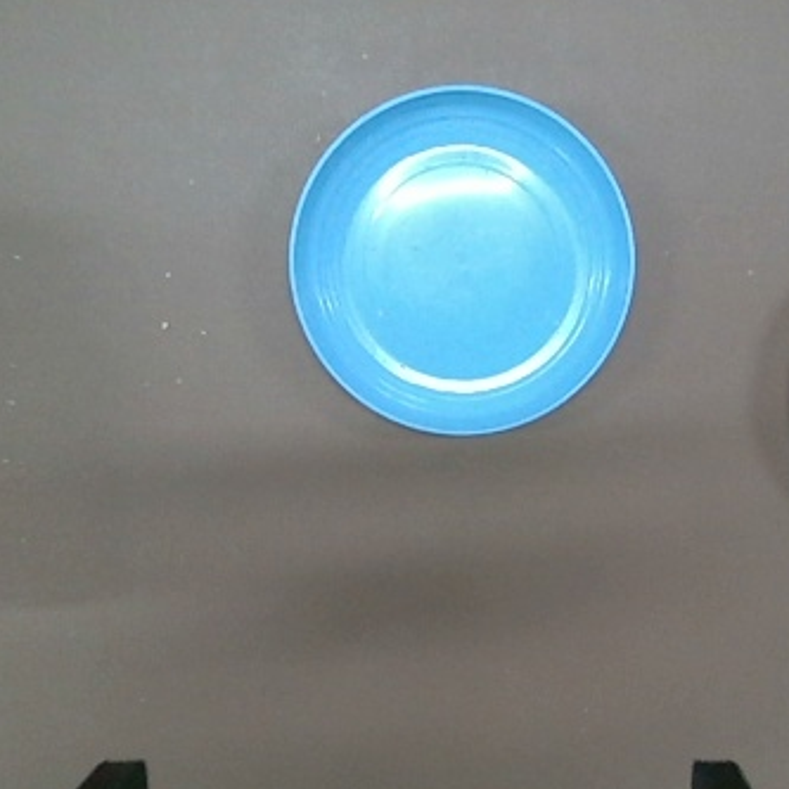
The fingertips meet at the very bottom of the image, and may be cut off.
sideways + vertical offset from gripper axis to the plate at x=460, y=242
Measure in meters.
0.003 meters left and 0.140 meters up.

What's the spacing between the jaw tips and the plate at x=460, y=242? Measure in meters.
Roughly 0.417 meters.

